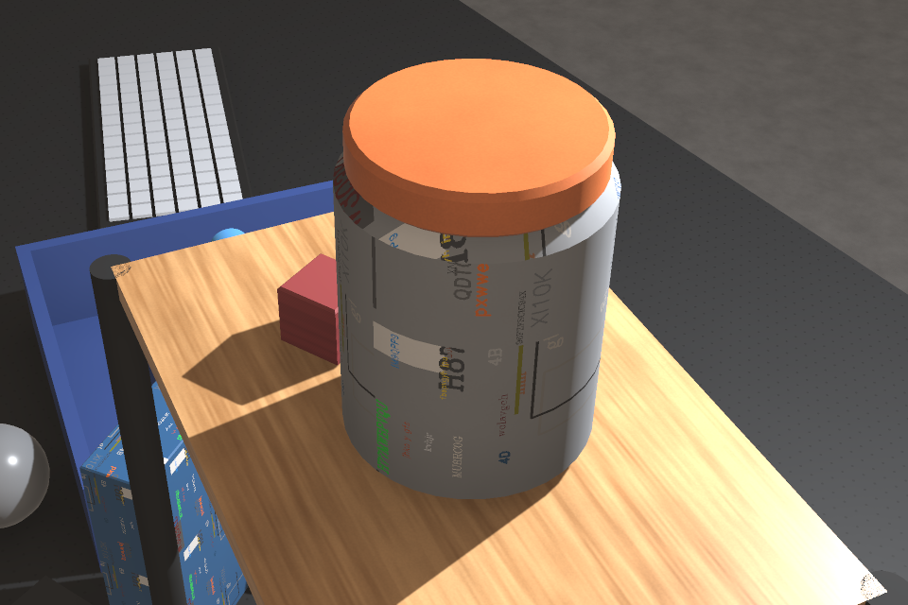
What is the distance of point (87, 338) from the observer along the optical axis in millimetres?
996

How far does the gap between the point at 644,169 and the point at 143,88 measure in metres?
0.482

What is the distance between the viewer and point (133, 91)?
125.9cm

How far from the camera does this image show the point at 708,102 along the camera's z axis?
2897 mm

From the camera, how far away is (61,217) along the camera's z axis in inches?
44.22

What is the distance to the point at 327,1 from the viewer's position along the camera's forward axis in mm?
1455

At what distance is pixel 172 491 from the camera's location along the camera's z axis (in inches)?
27.05

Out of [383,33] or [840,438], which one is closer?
[840,438]

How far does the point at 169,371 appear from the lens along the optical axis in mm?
483

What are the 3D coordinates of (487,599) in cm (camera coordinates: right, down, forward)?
(1.0, 9.1, 40.5)

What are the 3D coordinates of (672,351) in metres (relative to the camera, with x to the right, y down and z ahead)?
(0.166, 0.037, 1.004)

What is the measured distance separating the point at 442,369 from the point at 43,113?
964mm

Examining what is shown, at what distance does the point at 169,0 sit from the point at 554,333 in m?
1.159

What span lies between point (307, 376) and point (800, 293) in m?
0.670

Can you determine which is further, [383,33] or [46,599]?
[383,33]

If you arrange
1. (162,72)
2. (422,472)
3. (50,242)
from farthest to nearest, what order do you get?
(162,72) > (50,242) > (422,472)

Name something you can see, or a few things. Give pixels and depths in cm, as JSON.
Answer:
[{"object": "jar", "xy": [473, 273], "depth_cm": 37.1}]

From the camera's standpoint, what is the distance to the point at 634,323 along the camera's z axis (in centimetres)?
51.1
